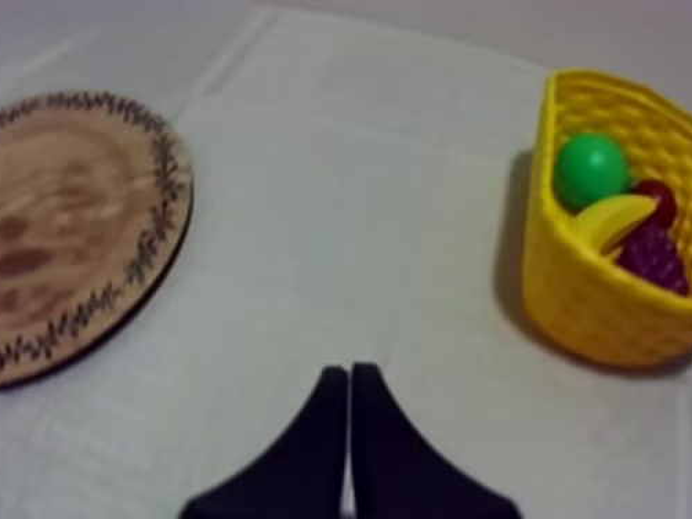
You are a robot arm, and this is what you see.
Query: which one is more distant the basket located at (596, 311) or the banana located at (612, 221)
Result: banana
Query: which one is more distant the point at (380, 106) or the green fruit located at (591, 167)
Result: point at (380, 106)
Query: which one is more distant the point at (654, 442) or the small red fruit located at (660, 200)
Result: small red fruit located at (660, 200)
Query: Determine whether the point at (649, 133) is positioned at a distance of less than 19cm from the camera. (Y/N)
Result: N.
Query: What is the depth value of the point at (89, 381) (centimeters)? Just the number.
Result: 29.5
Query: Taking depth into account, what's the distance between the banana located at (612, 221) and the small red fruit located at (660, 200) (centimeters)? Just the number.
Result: 5.6
